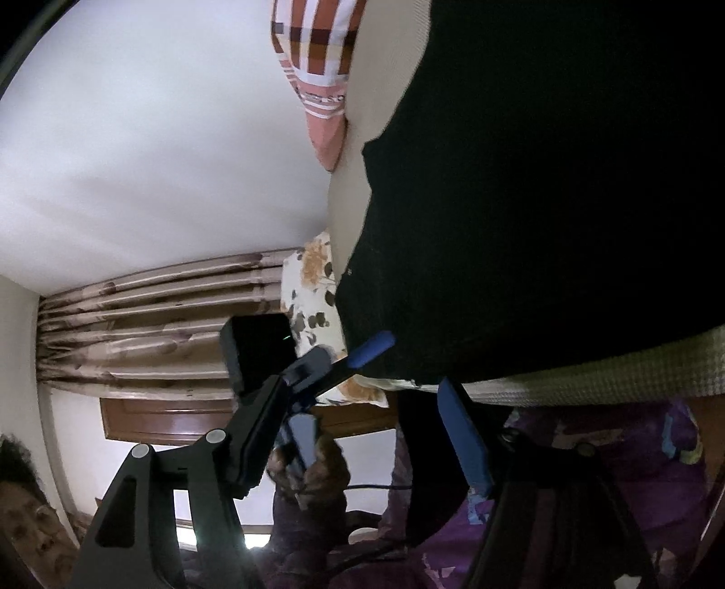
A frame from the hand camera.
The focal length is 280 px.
what is distance between the pants near (544, 204) and the point at (420, 249)
Approx. 11.8 centimetres.

How much greater is the camera distance to the point at (459, 236) than to the point at (490, 162)?
Approx. 3.9 centimetres.

Tell me how far into the scene the pants near (544, 204) sits, measured from the camera.
Approx. 8.7 centimetres.

Note to self: check how much farther the point at (170, 105) is from the camera than the point at (416, 178).
Approx. 26.5 centimetres.

The point at (289, 127) — depth?
Approx. 67.8 centimetres.

